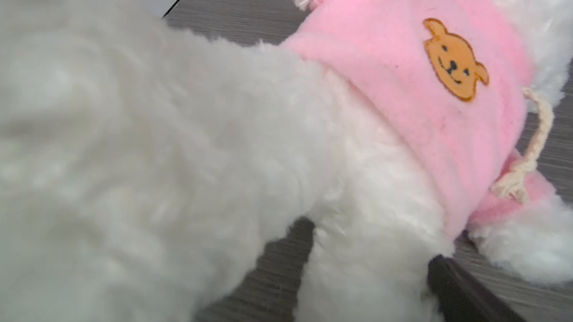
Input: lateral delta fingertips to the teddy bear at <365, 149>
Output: Right: 2.4 cm
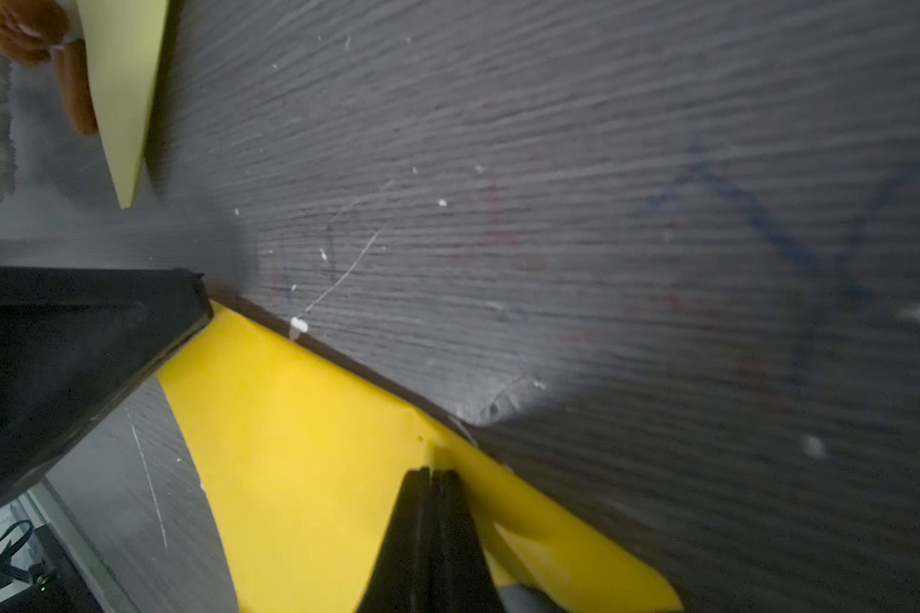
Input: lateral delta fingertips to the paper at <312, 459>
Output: Left: 4.1 cm
